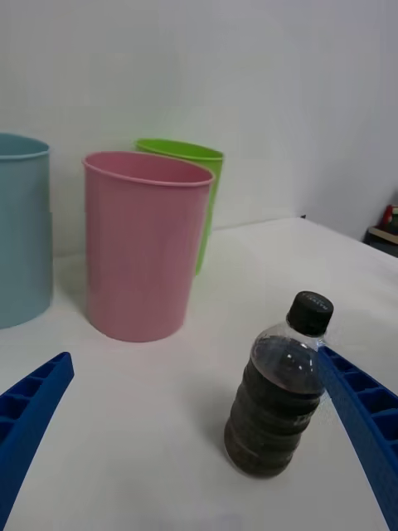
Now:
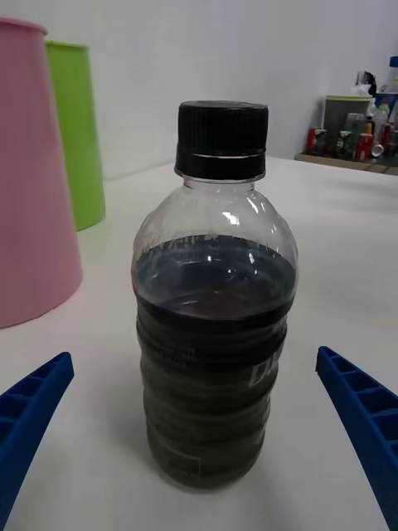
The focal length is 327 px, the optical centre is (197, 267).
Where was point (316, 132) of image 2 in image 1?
[393, 211]
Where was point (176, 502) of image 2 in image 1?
[235, 476]
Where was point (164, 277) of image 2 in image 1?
[270, 364]
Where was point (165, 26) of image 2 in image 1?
[278, 122]
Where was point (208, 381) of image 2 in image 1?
[276, 416]
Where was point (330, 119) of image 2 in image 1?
out of view
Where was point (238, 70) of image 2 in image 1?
[331, 154]
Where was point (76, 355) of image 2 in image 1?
[181, 373]
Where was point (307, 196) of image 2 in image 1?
[364, 285]
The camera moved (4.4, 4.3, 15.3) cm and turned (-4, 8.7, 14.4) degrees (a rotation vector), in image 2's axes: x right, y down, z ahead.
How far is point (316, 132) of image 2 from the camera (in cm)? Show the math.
Same point in image 1: (393, 211)
Lens distortion: small
With the camera's turn undone = (393, 211) rotated by (4, -8.7, -14.4) degrees = (313, 153)
Parallax in y = 153 - 132 = 21 px
Pixels from centre = 153 - 267 = -114 px
Depth = (focal length × move down - pixels from centre × move ahead) / parallax = (327 × 4.3 - (-114) × 15.3) / 21 = (1406.1 - (-1744.2)) / 21 = 3150.3 / 21 = 150.0 cm
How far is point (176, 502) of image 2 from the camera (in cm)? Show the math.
Same point in image 1: (235, 476)
Lens distortion: small
With the camera's turn undone = (235, 476) rotated by (4, -8.7, -14.4) degrees = (230, 433)
Parallax in y = 433 - 502 = -69 px
Pixels from centre = 433 - 267 = 166 px
Depth = (focal length × move down - pixels from centre × move ahead) / parallax = (327 × 4.3 - 166 × 15.3) / (-69) = (1406.1 - 2539.8) / (-69) = -1133.7 / (-69) = 16.4 cm
